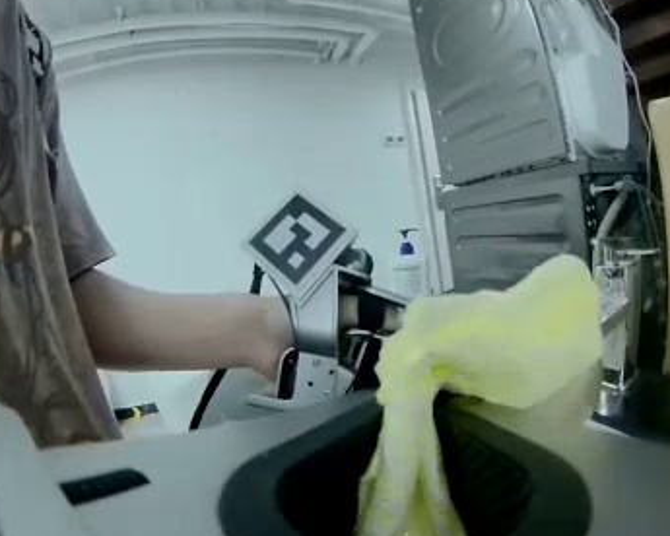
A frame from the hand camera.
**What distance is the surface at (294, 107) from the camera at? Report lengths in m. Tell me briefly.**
It's 2.13m away.

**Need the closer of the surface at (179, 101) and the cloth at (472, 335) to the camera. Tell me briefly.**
The cloth at (472, 335) is closer to the camera.

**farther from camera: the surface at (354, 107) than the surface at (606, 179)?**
Yes

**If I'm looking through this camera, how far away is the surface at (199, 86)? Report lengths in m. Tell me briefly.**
The camera is 1.93m from the surface at (199, 86).

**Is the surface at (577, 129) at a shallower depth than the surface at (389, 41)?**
Yes

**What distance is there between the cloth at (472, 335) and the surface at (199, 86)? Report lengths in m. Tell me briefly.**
It's about 2.52m.

